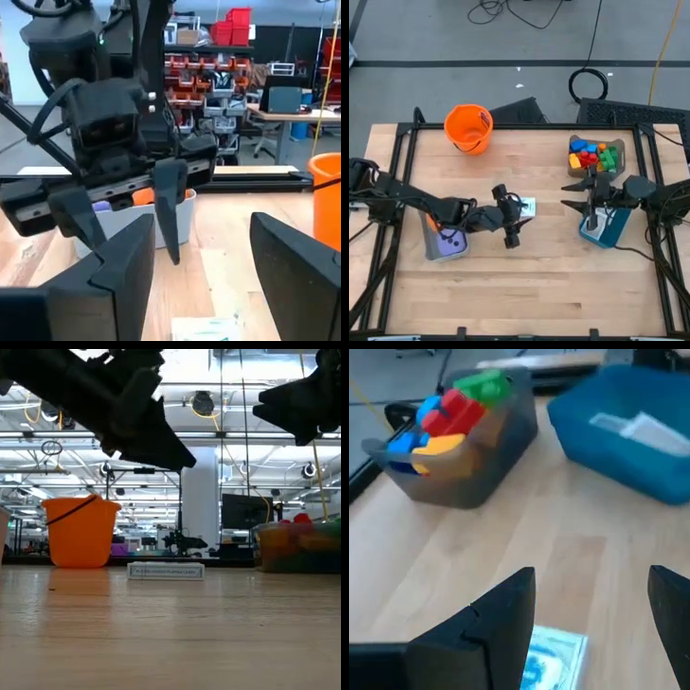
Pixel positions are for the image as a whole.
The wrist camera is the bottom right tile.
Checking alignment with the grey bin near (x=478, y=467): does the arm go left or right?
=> Pretty sure it's left.
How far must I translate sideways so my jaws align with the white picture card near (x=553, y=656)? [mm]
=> I'd say 15mm to the left.
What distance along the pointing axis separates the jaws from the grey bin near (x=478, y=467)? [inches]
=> That'd be 9.2in.
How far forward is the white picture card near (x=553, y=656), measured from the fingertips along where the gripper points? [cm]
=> Approx. 6.6cm.
